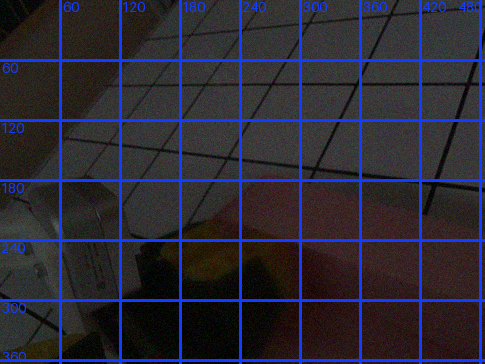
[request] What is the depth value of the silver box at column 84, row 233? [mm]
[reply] Approximately 145 mm
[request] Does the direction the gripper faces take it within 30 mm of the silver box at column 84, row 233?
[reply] Nope
